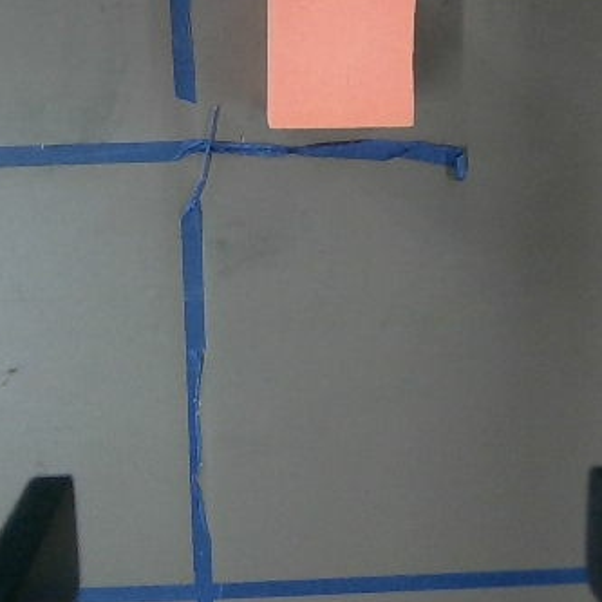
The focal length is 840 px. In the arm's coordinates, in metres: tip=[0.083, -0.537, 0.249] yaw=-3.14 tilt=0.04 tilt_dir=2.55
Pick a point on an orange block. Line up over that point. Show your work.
Orange block: pixel (338, 24)
Spot straight below the gripper: (276, 242)
Error right in the picture ≈ 0.024 m
Error up in the picture ≈ 0.100 m
Picture right, in the arm's axes = (cos(yaw), sin(yaw)) = (cos(-3.14), sin(-3.14)) = (-1.000, -0.002)
Picture up, in the arm's axes = (-sin(yaw), cos(yaw)) = (0.002, -1.000)
Move = error right × picture right + error up × picture up = 0.024 × (-1.000, -0.002) + 0.100 × (0.002, -1.000) = (-0.024, -0.100) m
Target = tip + move = (0.083, -0.537) + (-0.024, -0.100) = (0.059, -0.637) m
Length of the move = √((-0.024)² + (-0.100)²) = 0.103 m
Lined up to begin with (within 0.02 m)? 0.103 ≥ 0.02, so no
